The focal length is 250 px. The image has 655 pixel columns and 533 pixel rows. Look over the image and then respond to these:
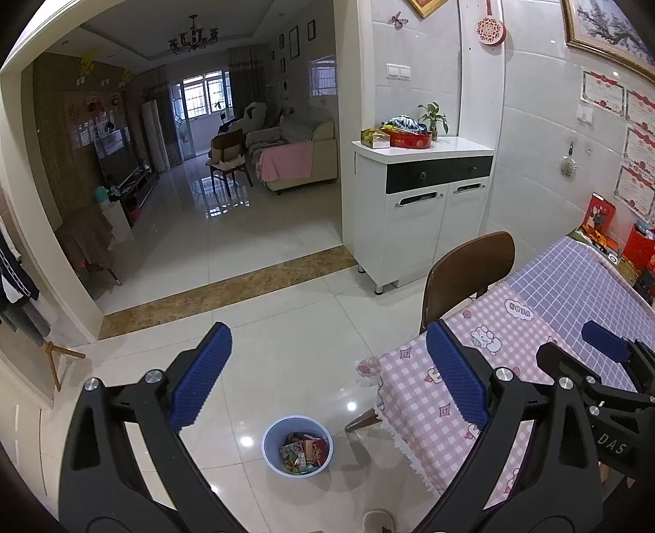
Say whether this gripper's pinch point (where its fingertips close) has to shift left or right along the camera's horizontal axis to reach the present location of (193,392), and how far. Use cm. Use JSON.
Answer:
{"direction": "left", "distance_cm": 5.3}

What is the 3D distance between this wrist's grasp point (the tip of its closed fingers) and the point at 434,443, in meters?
0.367

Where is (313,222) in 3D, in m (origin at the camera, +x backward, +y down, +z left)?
(-2.263, -0.297, 0.167)

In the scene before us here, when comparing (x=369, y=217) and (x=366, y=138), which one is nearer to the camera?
(x=366, y=138)

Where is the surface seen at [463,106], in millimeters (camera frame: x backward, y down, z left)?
(-1340, -1012, -897)

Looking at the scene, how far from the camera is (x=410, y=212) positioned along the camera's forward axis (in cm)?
122.6

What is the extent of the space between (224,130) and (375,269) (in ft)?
14.676

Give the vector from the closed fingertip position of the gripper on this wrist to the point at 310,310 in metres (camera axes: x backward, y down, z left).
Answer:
(-1.304, 0.288, 0.126)

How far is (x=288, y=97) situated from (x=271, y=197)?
2.086m

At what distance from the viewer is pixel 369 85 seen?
1.080m

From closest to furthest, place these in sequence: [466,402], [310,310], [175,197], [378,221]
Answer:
[466,402] → [378,221] → [310,310] → [175,197]

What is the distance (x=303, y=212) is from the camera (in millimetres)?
2419

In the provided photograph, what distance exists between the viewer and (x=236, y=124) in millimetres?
4280

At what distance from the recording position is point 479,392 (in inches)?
2.65

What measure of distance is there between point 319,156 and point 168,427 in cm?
277.7

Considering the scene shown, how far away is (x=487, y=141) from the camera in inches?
50.86

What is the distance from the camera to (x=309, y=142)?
250.2 centimetres

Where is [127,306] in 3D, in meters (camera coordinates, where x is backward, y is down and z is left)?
(-1.459, 0.402, 1.599)

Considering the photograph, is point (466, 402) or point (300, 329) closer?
point (466, 402)

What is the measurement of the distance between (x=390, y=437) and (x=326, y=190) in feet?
8.272

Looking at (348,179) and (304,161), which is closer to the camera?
(348,179)

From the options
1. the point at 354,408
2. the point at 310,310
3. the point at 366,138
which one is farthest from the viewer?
the point at 310,310

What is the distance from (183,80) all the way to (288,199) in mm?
4178

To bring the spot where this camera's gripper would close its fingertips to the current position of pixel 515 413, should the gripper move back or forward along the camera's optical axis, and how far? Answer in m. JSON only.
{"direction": "back", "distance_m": 0.080}

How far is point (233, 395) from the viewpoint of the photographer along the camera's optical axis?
3.258ft

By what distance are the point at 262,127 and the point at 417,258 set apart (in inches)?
175.52

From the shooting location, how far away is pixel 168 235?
7.453 ft
